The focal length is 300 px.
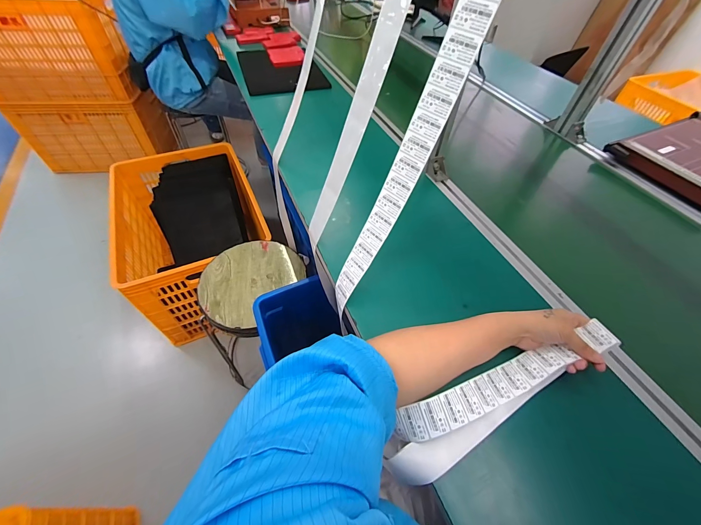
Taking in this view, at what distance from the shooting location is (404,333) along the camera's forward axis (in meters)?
0.376

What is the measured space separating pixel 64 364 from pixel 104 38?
5.021 feet

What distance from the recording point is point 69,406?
1474mm

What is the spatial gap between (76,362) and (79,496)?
868 millimetres

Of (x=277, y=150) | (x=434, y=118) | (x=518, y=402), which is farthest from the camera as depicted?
(x=277, y=150)

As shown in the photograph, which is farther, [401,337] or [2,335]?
[2,335]

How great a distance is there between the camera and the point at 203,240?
114.4 centimetres

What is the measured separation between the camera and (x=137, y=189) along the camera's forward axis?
1.250m

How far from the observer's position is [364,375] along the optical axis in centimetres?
29.1

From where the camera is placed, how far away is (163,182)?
111.3 centimetres

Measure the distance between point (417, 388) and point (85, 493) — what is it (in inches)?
50.29

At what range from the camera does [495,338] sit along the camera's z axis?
39.4 cm

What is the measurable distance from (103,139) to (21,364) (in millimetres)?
1111

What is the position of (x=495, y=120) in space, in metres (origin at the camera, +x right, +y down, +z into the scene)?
(0.466, -0.457, 0.980)

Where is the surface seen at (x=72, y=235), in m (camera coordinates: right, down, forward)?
(-1.518, -0.148, 1.661)

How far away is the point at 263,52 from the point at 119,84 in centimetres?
84.2

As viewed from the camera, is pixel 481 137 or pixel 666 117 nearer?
pixel 481 137

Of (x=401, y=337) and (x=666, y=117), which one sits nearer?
(x=401, y=337)

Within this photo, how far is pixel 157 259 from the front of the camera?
4.190ft

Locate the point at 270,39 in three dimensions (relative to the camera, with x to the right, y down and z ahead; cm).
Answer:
(-29.6, -82.8, 113.1)

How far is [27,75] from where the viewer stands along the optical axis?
4.286 feet

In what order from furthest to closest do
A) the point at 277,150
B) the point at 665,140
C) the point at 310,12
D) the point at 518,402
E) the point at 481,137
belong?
the point at 310,12 → the point at 481,137 → the point at 665,140 → the point at 277,150 → the point at 518,402

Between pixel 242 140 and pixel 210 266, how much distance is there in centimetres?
119.4
